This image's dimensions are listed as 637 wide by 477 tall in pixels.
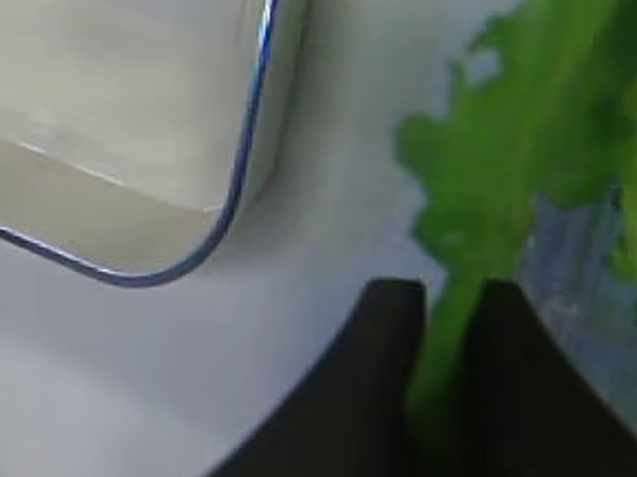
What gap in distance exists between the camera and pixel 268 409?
0.825 ft

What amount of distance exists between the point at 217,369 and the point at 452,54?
94mm

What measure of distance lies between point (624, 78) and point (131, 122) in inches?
5.69

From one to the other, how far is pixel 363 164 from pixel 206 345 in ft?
0.199

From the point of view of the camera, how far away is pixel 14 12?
25.9 centimetres

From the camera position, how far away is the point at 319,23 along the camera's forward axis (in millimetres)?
223

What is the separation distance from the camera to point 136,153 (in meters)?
0.251

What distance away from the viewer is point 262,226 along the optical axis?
0.241m

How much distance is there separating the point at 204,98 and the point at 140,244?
3.4cm

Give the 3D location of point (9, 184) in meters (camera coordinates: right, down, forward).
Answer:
(-0.069, -0.013, 0.258)

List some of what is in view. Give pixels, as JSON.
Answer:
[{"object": "frilly green lettuce", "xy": [573, 65]}]

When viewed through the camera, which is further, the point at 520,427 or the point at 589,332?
the point at 589,332

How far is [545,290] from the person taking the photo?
0.688 ft

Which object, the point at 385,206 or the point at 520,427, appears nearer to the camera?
the point at 520,427

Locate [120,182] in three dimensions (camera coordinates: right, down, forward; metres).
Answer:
(-0.045, -0.013, 0.255)

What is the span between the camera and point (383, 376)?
0.317ft

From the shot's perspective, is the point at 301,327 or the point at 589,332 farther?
the point at 301,327

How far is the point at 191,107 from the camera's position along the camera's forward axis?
0.790 ft
